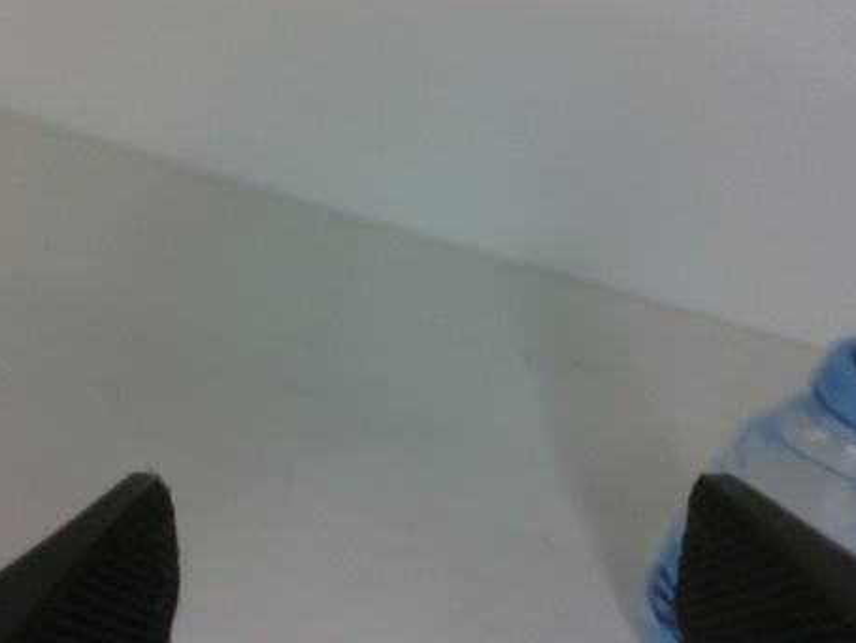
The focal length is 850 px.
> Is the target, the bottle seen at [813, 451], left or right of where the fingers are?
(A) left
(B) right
B
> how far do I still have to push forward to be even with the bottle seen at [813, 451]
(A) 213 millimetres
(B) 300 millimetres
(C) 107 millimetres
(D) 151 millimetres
D
